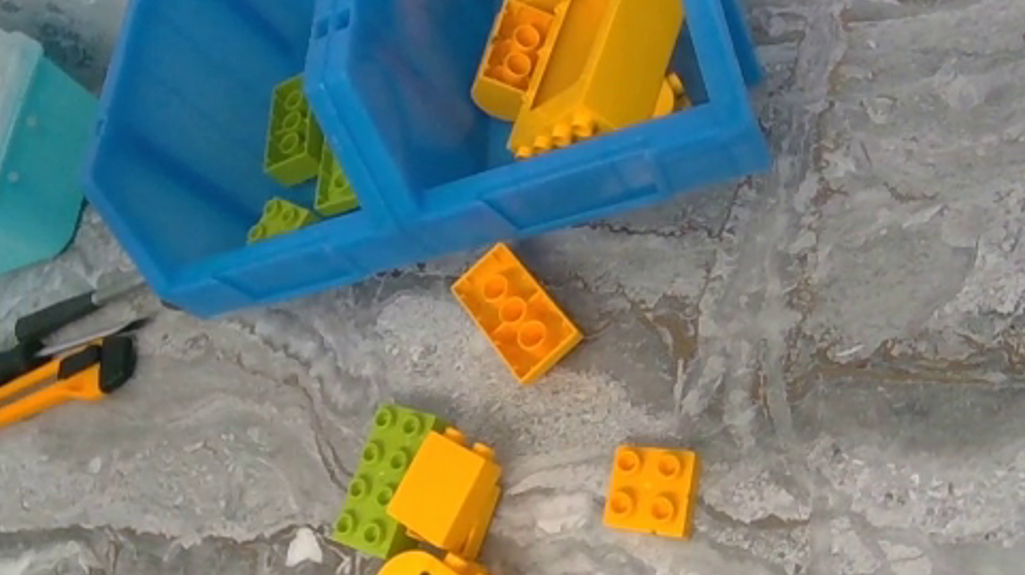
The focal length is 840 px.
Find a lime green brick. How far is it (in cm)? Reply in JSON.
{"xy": [369, 529], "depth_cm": 35.0}
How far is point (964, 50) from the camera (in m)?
0.324
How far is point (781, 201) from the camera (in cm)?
33.8
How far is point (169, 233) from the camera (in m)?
0.429
